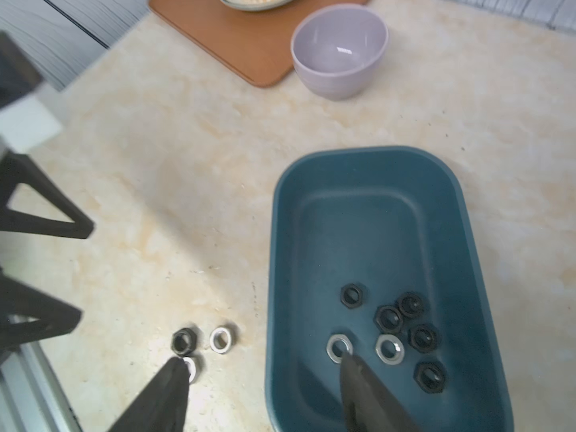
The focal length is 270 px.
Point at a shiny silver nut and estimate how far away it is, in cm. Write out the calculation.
Location: (391, 351)
Opposite edges: (375, 349), (404, 349)
Apparent size = 404 − 375 = 29 px
True size ≈ 2.5 cm
Depth = focal length × true size / apparent size = 270 × 2.5 / 29 = 23.3 cm
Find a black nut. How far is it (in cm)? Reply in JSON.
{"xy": [428, 373], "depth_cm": 23.2}
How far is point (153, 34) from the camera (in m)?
0.52
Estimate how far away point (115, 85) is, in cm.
48.5
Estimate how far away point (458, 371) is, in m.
0.22
